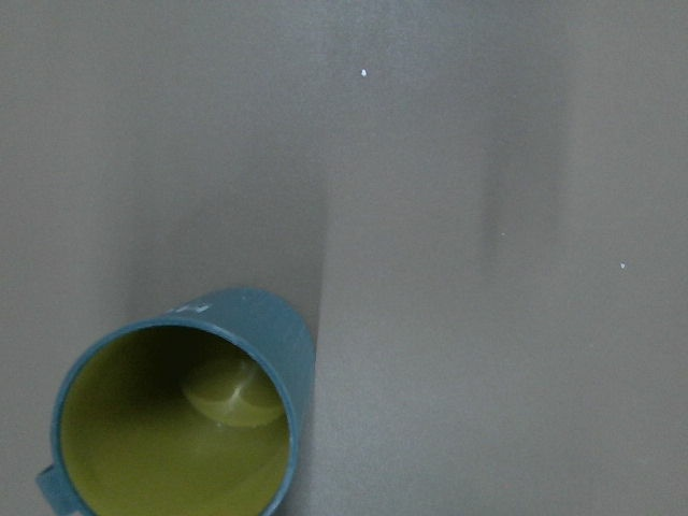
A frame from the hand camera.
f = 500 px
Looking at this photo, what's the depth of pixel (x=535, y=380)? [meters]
0.259 m.
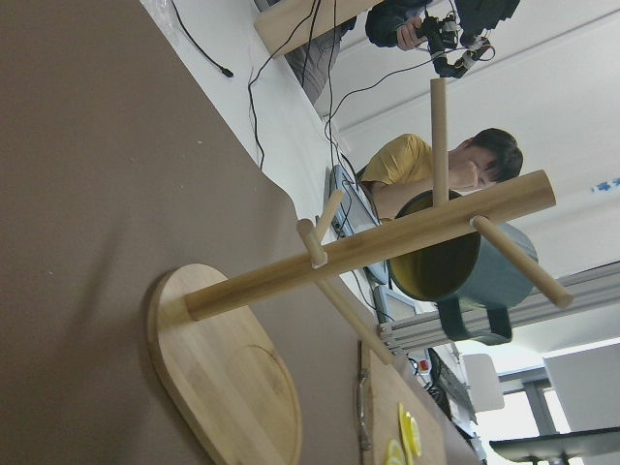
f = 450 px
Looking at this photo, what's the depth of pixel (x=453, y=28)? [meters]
1.177 m.
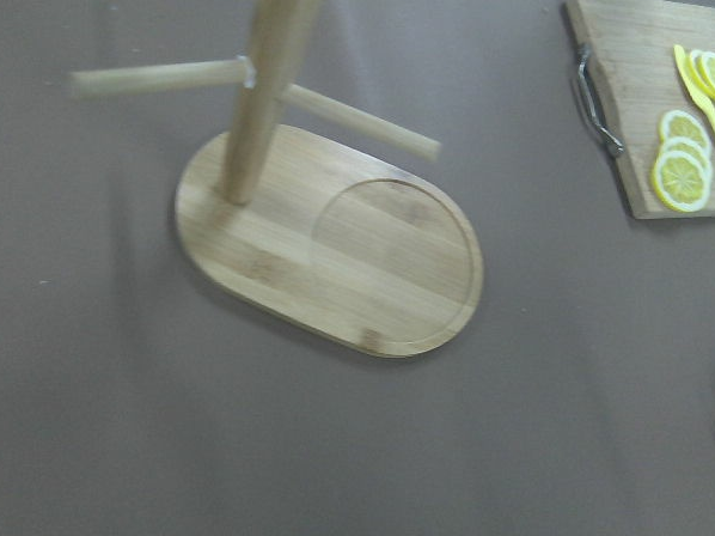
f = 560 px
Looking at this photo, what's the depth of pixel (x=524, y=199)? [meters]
0.448 m.
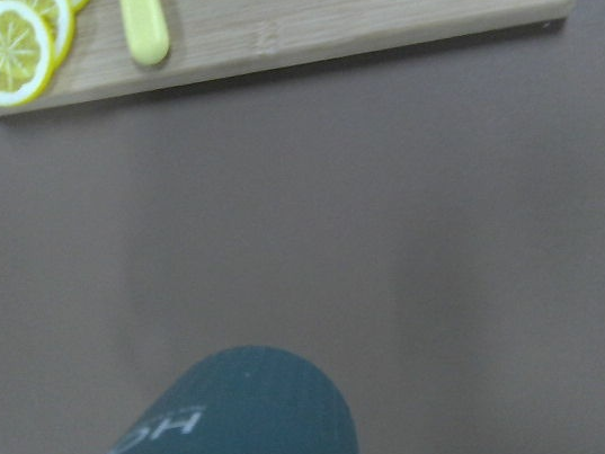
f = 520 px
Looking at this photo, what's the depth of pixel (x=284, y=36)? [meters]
0.260 m.
